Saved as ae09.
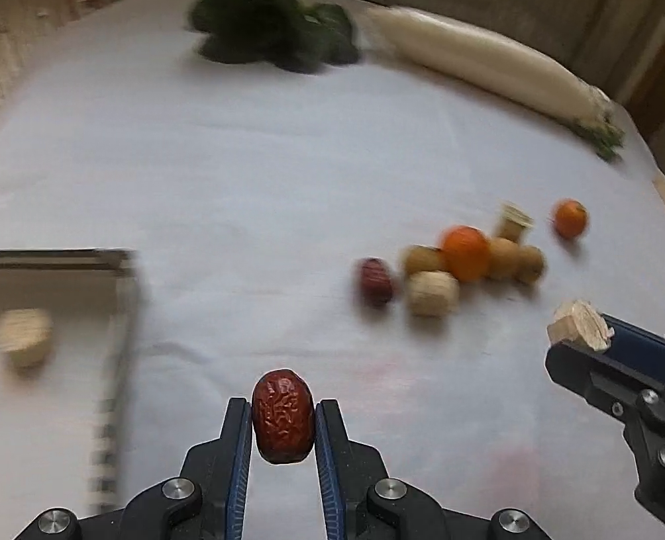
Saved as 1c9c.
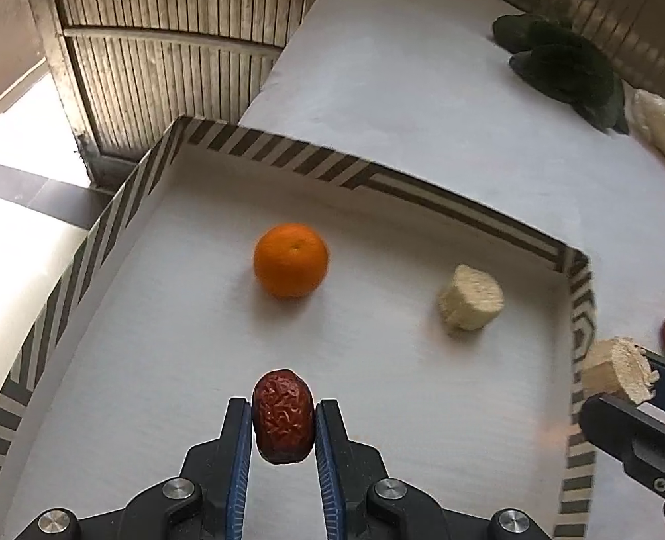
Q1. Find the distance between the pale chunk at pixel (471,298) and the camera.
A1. 17.6 cm.

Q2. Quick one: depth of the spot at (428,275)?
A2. 20.0 cm.

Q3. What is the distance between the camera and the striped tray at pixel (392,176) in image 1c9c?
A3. 18.9 cm.

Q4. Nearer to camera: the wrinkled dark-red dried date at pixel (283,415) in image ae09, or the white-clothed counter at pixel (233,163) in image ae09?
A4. The wrinkled dark-red dried date.

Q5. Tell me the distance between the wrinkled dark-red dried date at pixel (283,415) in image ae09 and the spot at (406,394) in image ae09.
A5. 10.6 cm.

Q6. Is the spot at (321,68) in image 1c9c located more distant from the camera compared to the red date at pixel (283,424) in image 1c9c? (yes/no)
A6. Yes.

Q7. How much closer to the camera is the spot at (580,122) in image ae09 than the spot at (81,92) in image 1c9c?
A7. 43.6 cm.

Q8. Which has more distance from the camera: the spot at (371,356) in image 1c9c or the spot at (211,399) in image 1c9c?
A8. The spot at (371,356) in image 1c9c.

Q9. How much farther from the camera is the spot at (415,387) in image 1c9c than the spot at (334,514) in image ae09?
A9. 9.6 cm.

